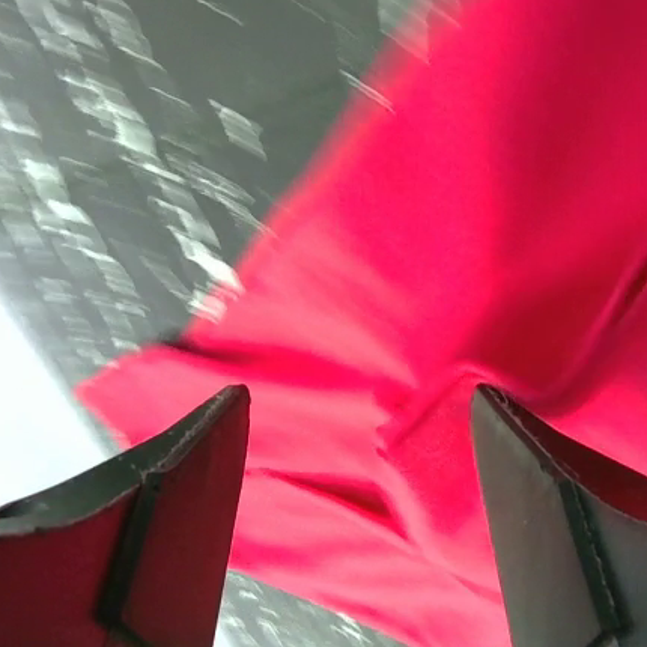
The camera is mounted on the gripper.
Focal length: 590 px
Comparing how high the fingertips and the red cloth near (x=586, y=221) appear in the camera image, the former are lower.
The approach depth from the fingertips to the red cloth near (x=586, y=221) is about 1.8 cm.
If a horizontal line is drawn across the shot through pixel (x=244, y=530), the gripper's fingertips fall above it.
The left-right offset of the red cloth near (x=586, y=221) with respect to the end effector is 5.0 cm to the right.
